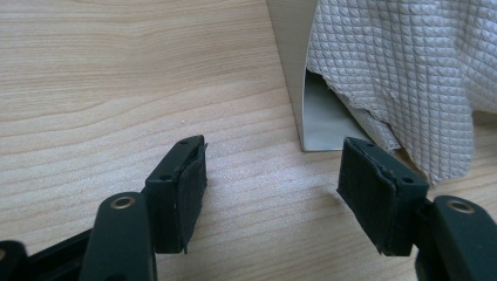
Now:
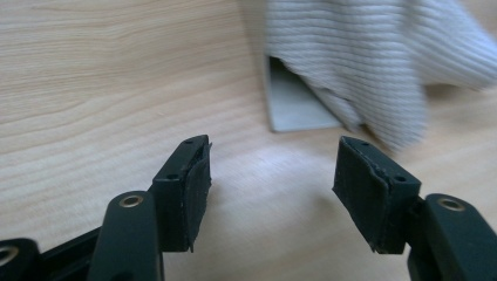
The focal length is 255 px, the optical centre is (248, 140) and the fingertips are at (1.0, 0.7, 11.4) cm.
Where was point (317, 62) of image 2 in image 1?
[359, 81]
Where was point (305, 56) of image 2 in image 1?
[347, 74]
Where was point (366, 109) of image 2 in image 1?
[404, 133]
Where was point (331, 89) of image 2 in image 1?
[369, 110]
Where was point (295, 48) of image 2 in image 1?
[339, 65]
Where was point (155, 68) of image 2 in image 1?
[179, 71]
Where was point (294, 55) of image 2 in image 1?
[337, 72]
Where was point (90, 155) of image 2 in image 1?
[107, 161]
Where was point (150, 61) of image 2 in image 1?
[174, 63]
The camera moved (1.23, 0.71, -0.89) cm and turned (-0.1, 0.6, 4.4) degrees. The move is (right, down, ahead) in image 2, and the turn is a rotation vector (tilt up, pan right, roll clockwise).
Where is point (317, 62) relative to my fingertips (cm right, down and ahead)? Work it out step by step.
Same point in image 1: (359, 81)
Lens distortion: small
Corrected for the turn = (359, 81) rotated by (0.1, -0.6, -4.4) degrees = (351, 73)
Parallax in x = 351 - 317 = 34 px
Pixels from centre = 351 - 248 = 103 px
Depth = (focal length * move right - pixels from centre * move ahead) / parallax = (255 * 1.23 - 103 * (-0.89)) / 34 = (313.65 - (-91.67)) / 34 = 405.32 / 34 = 11.9 cm
Right of the camera = (x - centre x) * depth / focal length = (317 - 248) * 11.9 / 255 = 3.2 cm
Down from the camera = (y - centre y) * depth / focal length = (62 - 140) * 11.9 / 255 = -3.6 cm
From the fingertips = (right, down, depth) - fingertips = (3.2, -3.6, 11.9) - (1.0, 0.7, 11.4) = (2.2, -4.3, 0.5) cm
Between the fingers? no
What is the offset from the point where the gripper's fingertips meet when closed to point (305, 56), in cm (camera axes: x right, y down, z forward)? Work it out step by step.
Same point in image 1: (347, 74)
Lens distortion: small
Corrected for the turn = (347, 74) rotated by (0.1, -0.6, -4.4) degrees = (339, 67)
Parallax in x = 339 - 305 = 34 px
Pixels from centre = 339 - 248 = 91 px
Depth = (focal length * move right - pixels from centre * move ahead) / parallax = (255 * 1.23 - 91 * (-0.89)) / 34 = (313.65 - (-80.99)) / 34 = 394.64 / 34 = 11.6 cm
Right of the camera = (x - centre x) * depth / focal length = (305 - 248) * 11.6 / 255 = 2.6 cm
Down from the camera = (y - centre y) * depth / focal length = (56 - 140) * 11.6 / 255 = -3.8 cm
From the fingertips = (right, down, depth) - fingertips = (2.6, -3.8, 11.6) - (1.0, 0.7, 11.4) = (1.6, -4.5, 0.2) cm
Between the fingers? no
